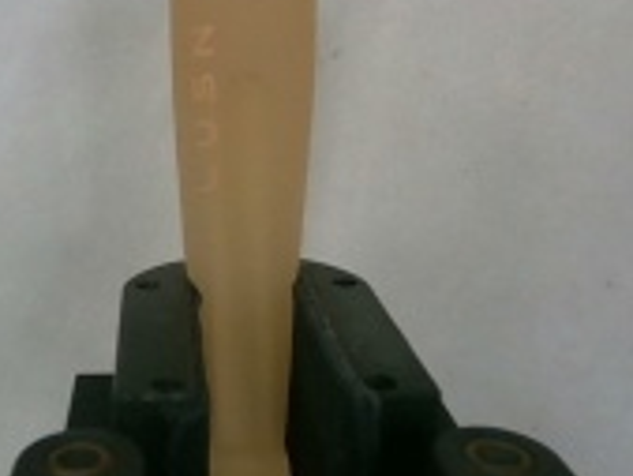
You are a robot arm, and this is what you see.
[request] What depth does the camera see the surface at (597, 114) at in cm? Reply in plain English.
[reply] The distance between the lens and the surface at (597, 114) is 13.9 cm.
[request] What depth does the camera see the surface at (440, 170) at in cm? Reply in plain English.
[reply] The distance between the lens and the surface at (440, 170) is 13.2 cm.
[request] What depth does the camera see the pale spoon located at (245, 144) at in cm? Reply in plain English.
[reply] The distance between the lens and the pale spoon located at (245, 144) is 8.1 cm.
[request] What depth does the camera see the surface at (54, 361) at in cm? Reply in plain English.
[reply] The distance between the lens and the surface at (54, 361) is 11.6 cm.
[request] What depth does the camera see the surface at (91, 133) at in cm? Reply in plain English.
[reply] The distance between the lens and the surface at (91, 133) is 12.2 cm.
